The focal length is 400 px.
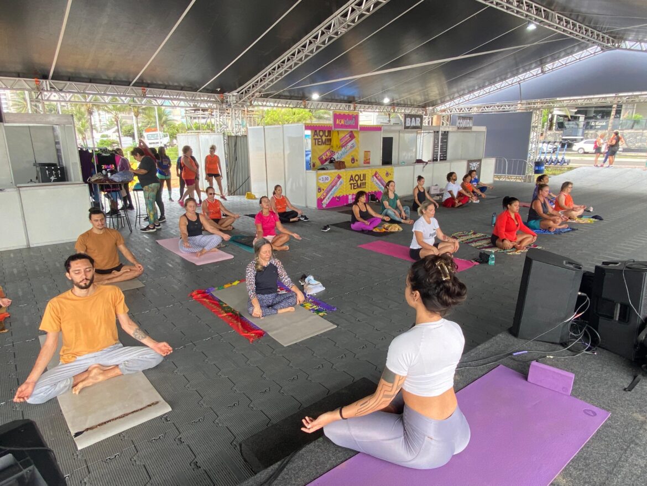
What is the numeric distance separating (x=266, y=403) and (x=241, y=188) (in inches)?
440

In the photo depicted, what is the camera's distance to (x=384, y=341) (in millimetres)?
3875

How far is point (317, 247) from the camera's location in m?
7.14

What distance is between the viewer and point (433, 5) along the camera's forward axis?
9.03 metres

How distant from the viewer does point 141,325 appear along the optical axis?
4203 millimetres

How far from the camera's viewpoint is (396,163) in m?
14.1

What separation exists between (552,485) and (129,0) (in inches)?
344

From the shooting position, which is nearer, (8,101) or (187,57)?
(187,57)

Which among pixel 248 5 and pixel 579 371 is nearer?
pixel 579 371

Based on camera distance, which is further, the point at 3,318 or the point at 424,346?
the point at 3,318

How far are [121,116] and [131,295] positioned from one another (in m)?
39.6

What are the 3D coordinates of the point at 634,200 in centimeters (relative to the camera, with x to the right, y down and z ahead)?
(909, -124, 1169)

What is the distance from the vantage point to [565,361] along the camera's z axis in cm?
322

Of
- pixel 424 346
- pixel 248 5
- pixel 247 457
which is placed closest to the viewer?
pixel 424 346

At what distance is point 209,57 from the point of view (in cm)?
1029

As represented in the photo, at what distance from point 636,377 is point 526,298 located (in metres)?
0.91

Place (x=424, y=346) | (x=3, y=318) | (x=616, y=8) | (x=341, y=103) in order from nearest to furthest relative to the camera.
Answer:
1. (x=424, y=346)
2. (x=3, y=318)
3. (x=616, y=8)
4. (x=341, y=103)

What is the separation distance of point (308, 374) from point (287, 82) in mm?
11548

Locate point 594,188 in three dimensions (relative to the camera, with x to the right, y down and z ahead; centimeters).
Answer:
(955, -192, 1409)

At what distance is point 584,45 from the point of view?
1441 centimetres

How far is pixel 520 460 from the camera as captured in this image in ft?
7.30

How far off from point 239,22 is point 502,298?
7683 mm

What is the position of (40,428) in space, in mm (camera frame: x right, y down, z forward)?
(-1906, 1244, 2689)
